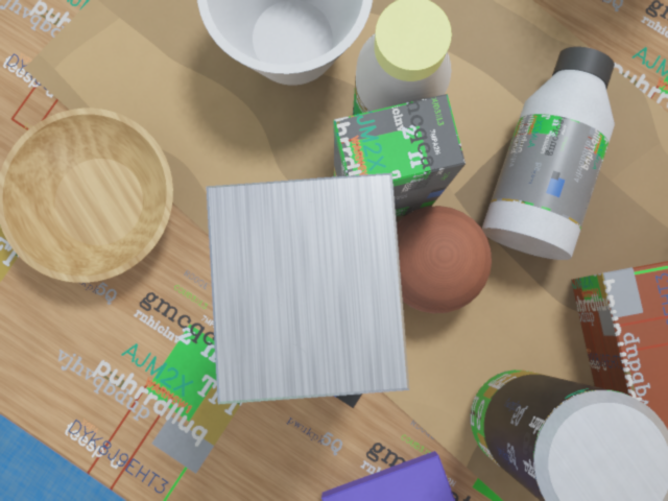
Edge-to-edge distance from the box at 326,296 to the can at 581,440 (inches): 2
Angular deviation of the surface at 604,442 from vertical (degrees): 90
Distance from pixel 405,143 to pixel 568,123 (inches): 5
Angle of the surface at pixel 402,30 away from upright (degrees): 90
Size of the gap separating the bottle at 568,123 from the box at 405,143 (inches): 1
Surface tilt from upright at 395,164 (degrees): 90
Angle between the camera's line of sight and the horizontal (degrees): 84
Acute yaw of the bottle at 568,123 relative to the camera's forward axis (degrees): 21
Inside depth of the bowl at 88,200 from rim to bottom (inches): 1
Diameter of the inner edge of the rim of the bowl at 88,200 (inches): 3
